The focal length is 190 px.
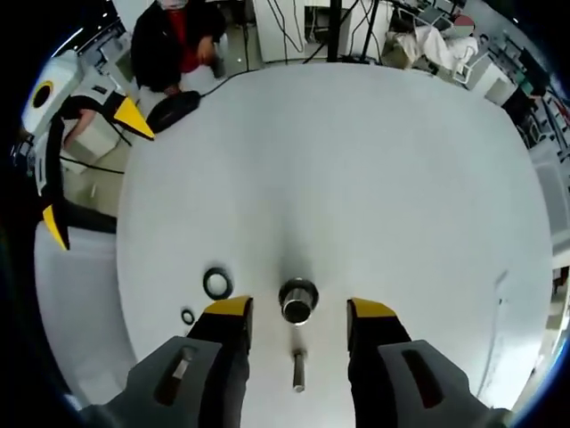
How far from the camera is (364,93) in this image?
0.756 ft

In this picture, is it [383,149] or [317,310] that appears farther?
[383,149]

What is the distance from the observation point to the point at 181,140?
22.4 centimetres

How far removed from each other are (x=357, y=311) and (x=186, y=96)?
340 mm

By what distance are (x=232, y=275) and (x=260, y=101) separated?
0.755ft

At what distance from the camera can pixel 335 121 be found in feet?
0.71

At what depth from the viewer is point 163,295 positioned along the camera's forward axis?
173mm

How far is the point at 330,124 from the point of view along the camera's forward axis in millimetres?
215

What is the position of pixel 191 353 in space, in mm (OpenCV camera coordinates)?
(-39, 53, 52)

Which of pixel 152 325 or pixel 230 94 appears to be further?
pixel 230 94

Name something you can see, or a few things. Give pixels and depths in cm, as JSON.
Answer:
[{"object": "large upright bolt", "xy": [298, 300], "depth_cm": 10.6}]

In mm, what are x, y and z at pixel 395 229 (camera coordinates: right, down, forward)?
(111, 12, 179)

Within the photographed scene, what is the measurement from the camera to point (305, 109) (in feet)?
0.73

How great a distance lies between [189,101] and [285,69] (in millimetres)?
166

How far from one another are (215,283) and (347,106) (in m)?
0.28

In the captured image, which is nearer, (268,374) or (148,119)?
(268,374)

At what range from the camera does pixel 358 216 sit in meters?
0.18

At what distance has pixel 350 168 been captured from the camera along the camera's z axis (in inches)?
7.81
